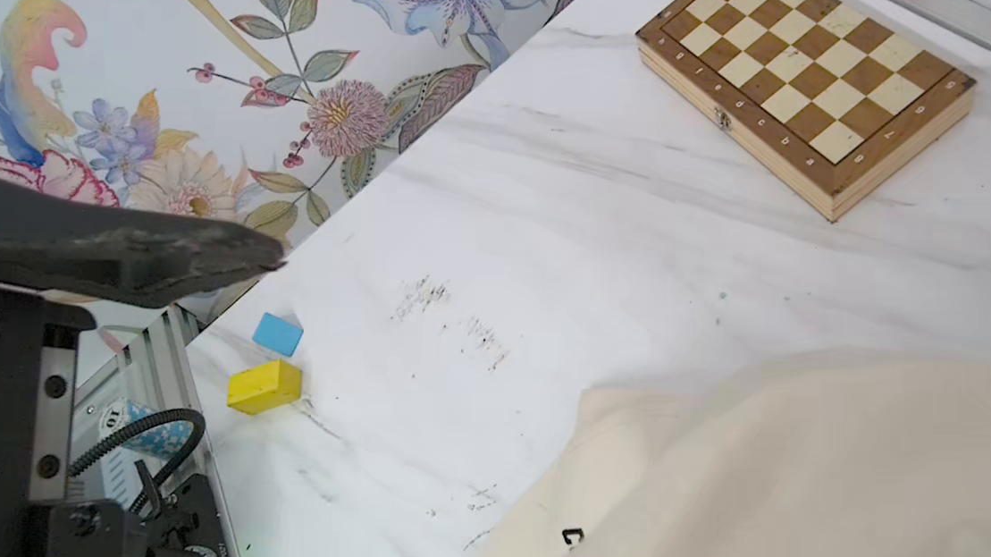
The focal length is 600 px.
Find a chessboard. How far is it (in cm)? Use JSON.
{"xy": [826, 91], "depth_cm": 43.9}
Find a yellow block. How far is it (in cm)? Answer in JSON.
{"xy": [260, 389], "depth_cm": 54.9}
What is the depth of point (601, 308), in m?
0.479
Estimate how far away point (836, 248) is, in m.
0.424
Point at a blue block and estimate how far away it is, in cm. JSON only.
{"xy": [278, 337], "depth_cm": 58.9}
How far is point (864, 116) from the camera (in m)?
0.419
